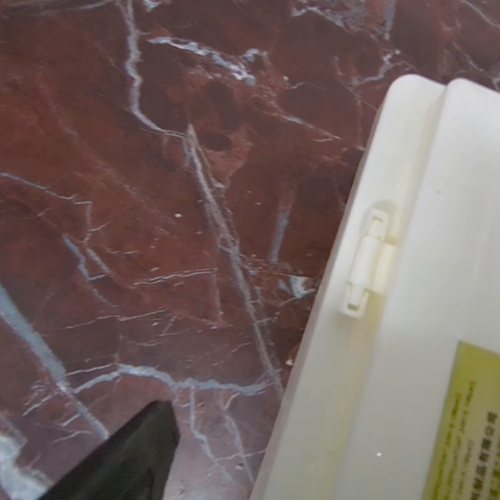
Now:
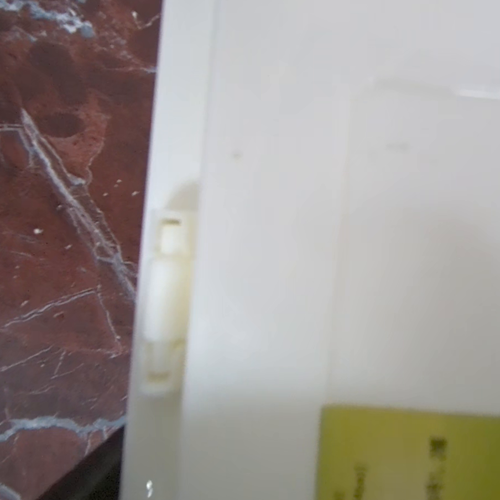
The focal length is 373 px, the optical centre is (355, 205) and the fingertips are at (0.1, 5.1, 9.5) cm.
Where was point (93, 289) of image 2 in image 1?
[210, 270]
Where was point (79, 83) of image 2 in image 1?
[235, 115]
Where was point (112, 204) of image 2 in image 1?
[240, 208]
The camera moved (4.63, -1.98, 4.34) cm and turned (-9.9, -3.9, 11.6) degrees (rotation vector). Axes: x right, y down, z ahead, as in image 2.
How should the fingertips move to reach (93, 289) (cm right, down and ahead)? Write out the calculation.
Match in image 1: (210, 270)
Lens distortion: small
Corrected for the turn = (210, 270) rotated by (9.9, 3.9, -11.6) degrees = (250, 229)
Parallax in x = 250 - 93 = 157 px
Pixels from centre = 250 - 355 = -105 px
Depth = (focal length * move right - pixels from centre * move ahead) / parallax = (373 * 4.63 - (-105) * 4.34) / 157 = (1726.99 - (-455.7)) / 157 = 2182.69 / 157 = 13.9 cm
Right of the camera ~ -9.8 cm
Down from the camera ~ 2.9 cm
From the fingertips = (right, down, depth) - fingertips = (-9.8, 2.9, 13.9) - (0.1, 5.1, 9.5) = (-9.9, -2.2, 4.4) cm
Between the fingers? no
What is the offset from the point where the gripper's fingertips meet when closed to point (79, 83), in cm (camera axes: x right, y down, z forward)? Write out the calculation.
Match in image 1: (235, 115)
Lens distortion: small
Corrected for the turn = (235, 115) rotated by (9.9, 3.9, -11.6) degrees = (234, 71)
Parallax in x = 234 - 79 = 155 px
Pixels from centre = 234 - 355 = -121 px
Depth = (focal length * move right - pixels from centre * move ahead) / parallax = (373 * 4.63 - (-121) * 4.34) / 155 = (1726.99 - (-525.14)) / 155 = 2252.13 / 155 = 14.5 cm
Right of the camera ~ -10.7 cm
Down from the camera ~ -4.5 cm
From the fingertips = (right, down, depth) - fingertips = (-10.7, -4.5, 14.5) - (0.1, 5.1, 9.5) = (-10.8, -9.6, 5.0) cm
Between the fingers? no
